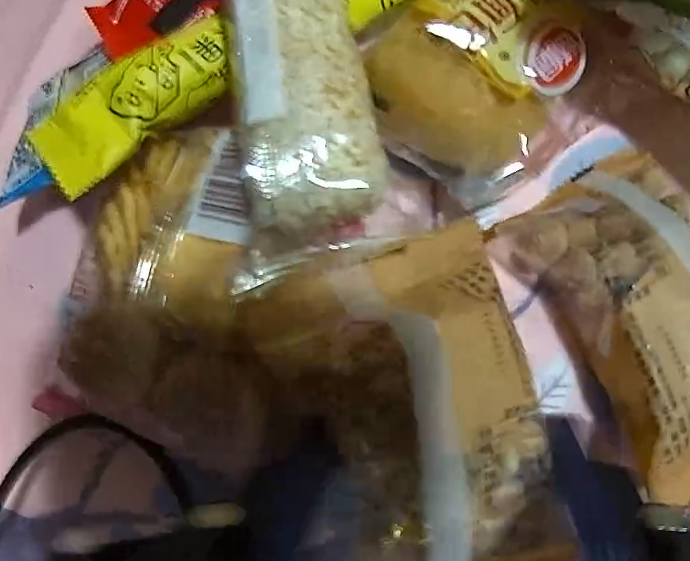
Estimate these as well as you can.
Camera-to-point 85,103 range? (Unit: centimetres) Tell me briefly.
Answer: Somewhere near 11.4 centimetres.
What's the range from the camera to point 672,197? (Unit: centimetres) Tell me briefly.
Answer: It's roughly 11.3 centimetres from the lens.
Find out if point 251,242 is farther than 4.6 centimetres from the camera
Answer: yes
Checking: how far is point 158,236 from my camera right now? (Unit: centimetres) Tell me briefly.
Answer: Point 158,236 sits about 11.7 centimetres away.
